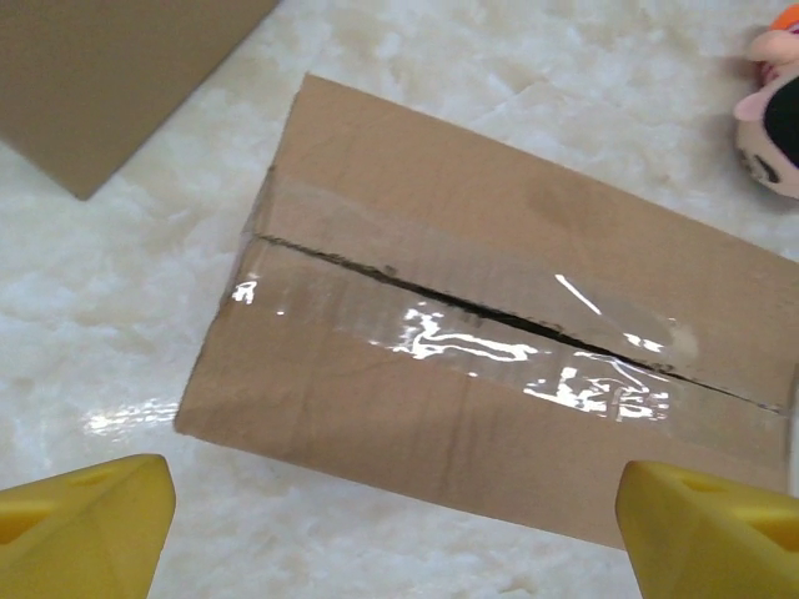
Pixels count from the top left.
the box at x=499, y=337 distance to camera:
179 millimetres
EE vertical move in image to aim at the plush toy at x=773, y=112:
up
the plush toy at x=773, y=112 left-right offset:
280 millimetres right
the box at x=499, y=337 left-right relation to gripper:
right
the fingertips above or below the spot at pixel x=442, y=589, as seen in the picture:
above
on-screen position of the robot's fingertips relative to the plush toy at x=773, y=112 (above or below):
below
